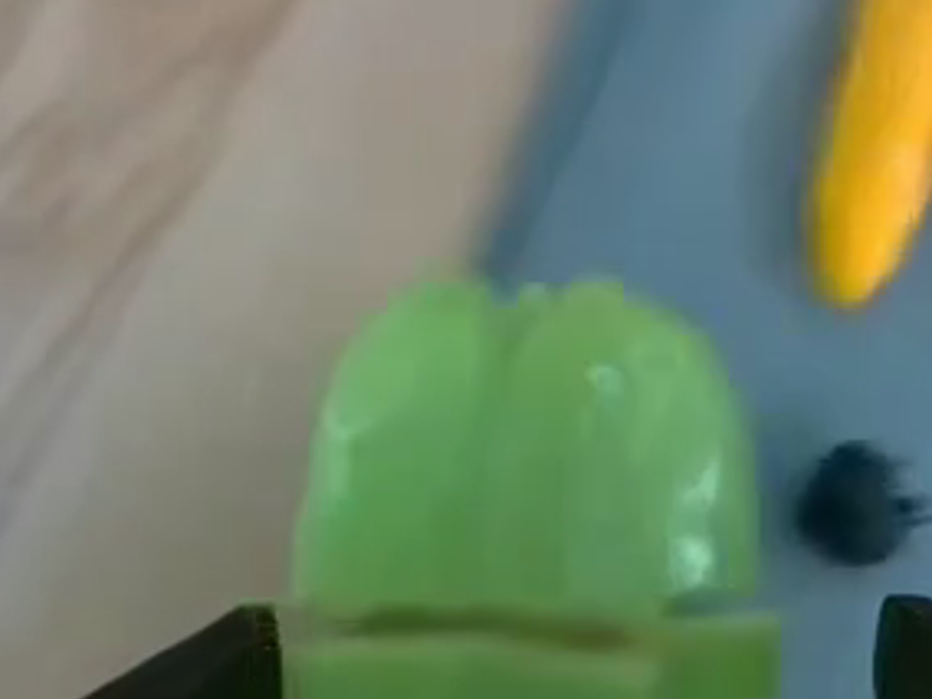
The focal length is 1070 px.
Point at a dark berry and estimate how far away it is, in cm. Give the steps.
Position in the image: (854, 513)
Endpoints: (817, 466), (898, 547)
Size in pixels = √((898 - 817)² + (547 - 466)²) = 115 px
Real size ≈ 1.4 cm
Distance from the camera = focal length × real size / size in pixels = 1070 × 1.4 / 115 = 13.0 cm
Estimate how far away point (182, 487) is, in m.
0.123
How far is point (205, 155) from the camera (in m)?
0.128
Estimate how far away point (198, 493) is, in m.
0.124
